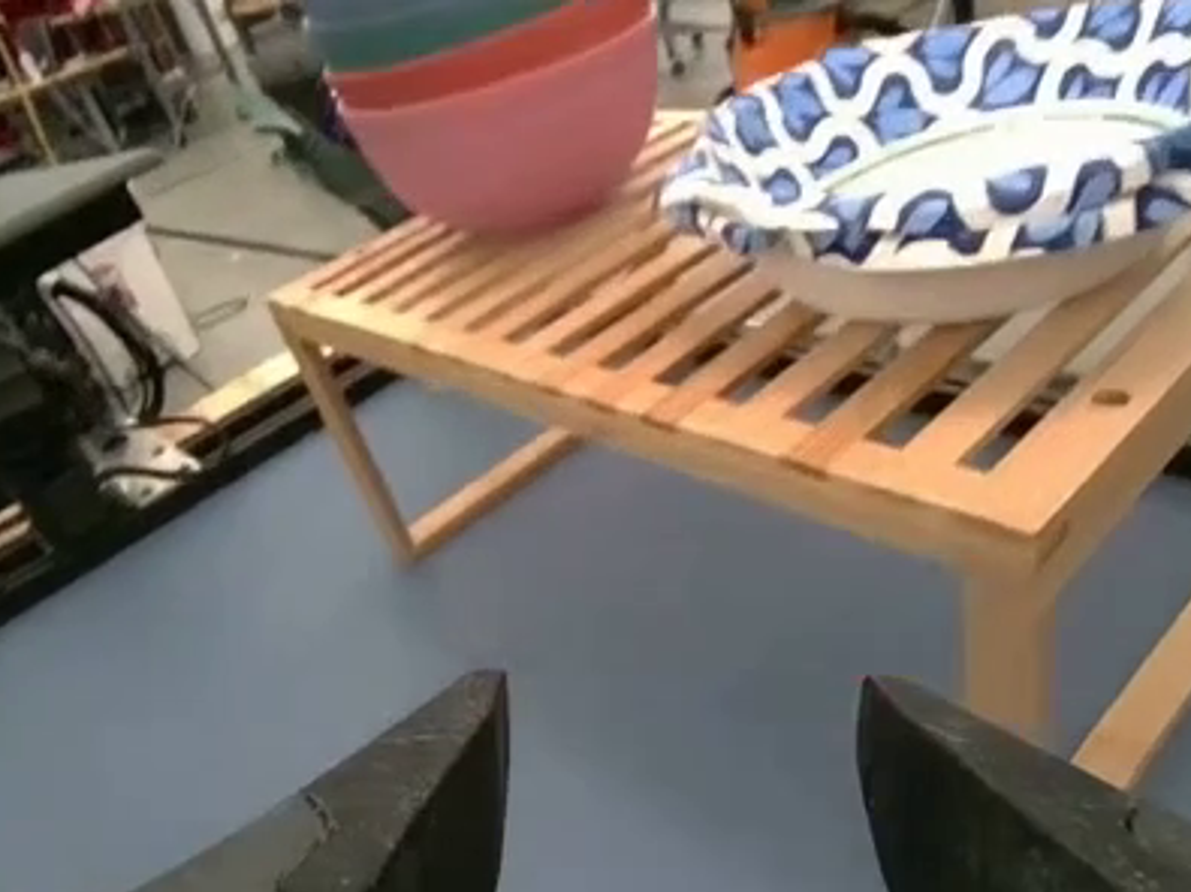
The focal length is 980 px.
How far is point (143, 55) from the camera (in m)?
4.542
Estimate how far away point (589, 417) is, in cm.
32.9
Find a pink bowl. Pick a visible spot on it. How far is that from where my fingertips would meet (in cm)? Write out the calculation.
Where the fingertips would meet: pixel (700, 719), depth ≈ 10.9 cm
Pink bowl: pixel (523, 137), depth ≈ 41.3 cm
Forward = object depth − fingertip depth = 41.3 − 10.9 = 30.4 cm
Right of the fingertips ≈ -4.6 cm
Down from the fingertips ≈ -19.5 cm
Straight-line distance = √(forward² + right² + down²) = √(30.4² + (-4.6)² + (-19.5)²) = 36.4 cm
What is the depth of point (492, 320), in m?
0.406
